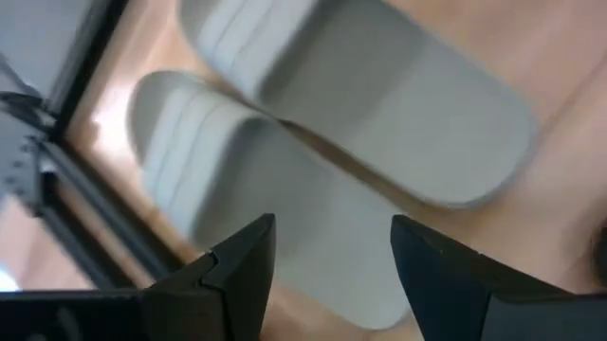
Query: Say whether pixel (355, 66) sits closer to the lens than pixel (249, 309) does.
Result: no
Query: Camera-to-pixel (462, 253) range? (in centimeters)
Result: 7.5 cm
Query: Pixel (469, 15) is how far from the camera? (in centimeters)
Result: 18.9 cm
Query: Checking: how far is pixel (462, 253) from pixel (474, 287)? (in centimeters)
Result: 1.5 cm
Query: How long would a straight line from pixel (469, 15) to pixel (249, 309) be? (in centimeters)
Result: 20.9 cm
Query: Tell me which of pixel (79, 191) and pixel (371, 98) sits nearer to the lens.
Result: pixel (371, 98)
Query: What's the distance from my viewpoint to pixel (474, 287)? (in centimeters)
Result: 6.1 cm
